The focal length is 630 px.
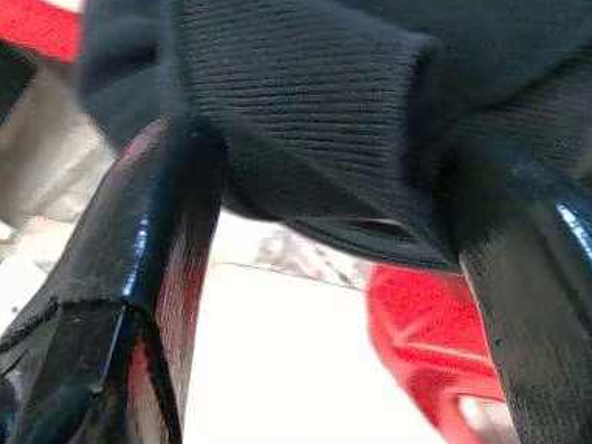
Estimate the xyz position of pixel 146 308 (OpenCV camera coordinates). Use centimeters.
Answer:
(-1.5, 0.8, 6.3)

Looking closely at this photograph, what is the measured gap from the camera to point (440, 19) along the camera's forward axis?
11.3 cm

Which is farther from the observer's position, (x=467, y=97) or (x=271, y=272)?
(x=271, y=272)

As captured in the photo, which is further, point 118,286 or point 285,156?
point 285,156

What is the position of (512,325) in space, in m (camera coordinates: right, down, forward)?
(0.027, 0.013, 0.077)

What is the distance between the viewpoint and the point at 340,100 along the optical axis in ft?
0.318

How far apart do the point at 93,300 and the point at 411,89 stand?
0.055m

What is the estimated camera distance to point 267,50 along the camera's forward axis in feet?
0.346

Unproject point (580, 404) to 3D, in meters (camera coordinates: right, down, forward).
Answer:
(0.029, 0.018, 0.063)

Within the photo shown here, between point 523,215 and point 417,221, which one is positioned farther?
point 417,221

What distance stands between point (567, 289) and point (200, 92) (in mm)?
74

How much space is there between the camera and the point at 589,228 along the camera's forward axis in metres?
0.066

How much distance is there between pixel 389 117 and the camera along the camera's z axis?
93 mm

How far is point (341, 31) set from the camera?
0.097 m

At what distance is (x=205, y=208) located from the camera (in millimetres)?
85

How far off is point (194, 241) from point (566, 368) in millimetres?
46

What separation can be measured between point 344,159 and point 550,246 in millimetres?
39

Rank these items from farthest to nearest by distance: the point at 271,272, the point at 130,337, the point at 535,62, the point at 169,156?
1. the point at 271,272
2. the point at 535,62
3. the point at 169,156
4. the point at 130,337

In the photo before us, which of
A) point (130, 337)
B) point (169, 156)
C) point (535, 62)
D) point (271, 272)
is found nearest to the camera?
point (130, 337)

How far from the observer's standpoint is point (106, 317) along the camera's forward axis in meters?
0.062

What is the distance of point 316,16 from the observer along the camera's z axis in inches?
3.96

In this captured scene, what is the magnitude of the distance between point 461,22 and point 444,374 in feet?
1.379

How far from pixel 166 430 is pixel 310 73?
0.057m
